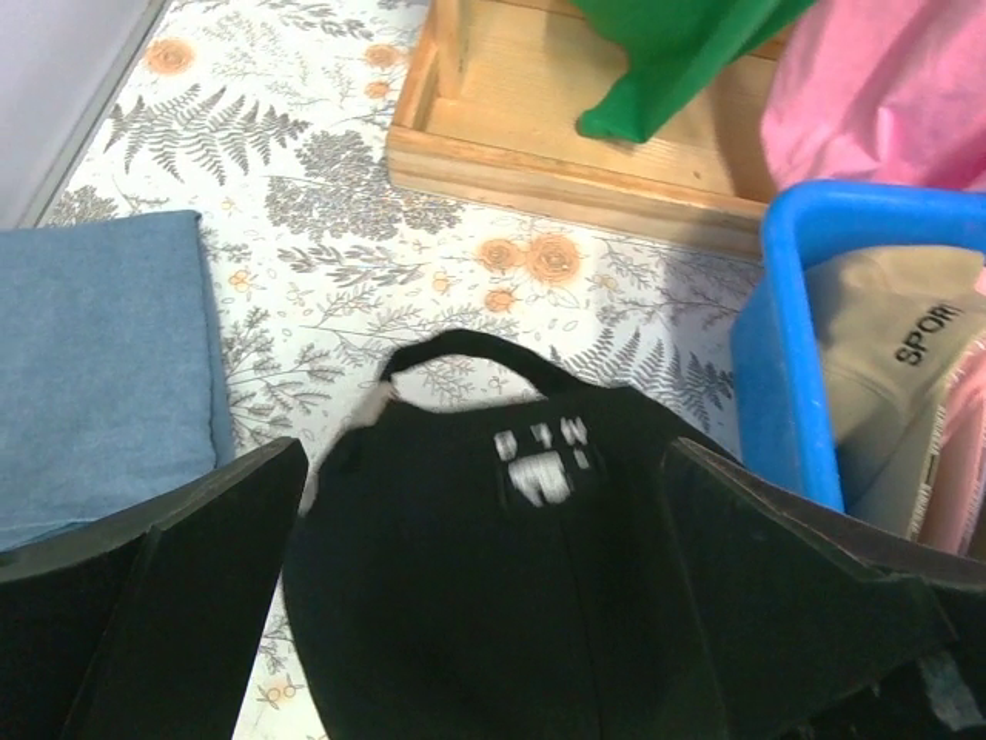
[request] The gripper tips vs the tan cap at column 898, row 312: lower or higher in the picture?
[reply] Lower
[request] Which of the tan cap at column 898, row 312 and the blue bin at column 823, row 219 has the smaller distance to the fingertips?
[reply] The tan cap
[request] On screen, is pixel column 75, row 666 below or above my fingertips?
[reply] Below
